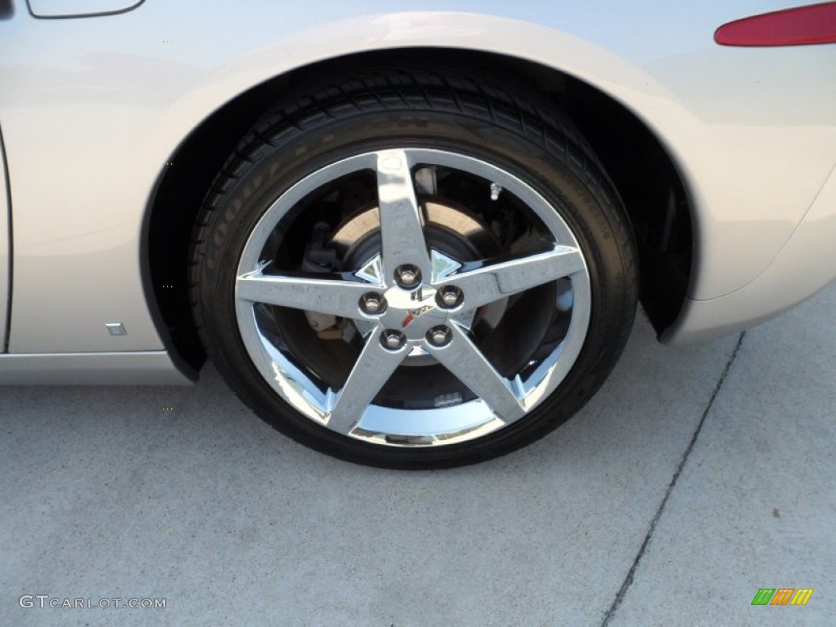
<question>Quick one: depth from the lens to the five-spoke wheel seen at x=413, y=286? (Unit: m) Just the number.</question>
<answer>1.54</answer>
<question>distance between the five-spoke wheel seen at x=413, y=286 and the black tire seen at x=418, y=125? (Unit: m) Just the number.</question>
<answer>0.24</answer>
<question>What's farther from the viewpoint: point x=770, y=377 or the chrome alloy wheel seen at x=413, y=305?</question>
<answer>point x=770, y=377</answer>
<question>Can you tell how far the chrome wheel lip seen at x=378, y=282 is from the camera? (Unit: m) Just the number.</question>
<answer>1.55</answer>
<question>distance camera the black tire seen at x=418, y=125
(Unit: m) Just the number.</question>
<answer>1.43</answer>
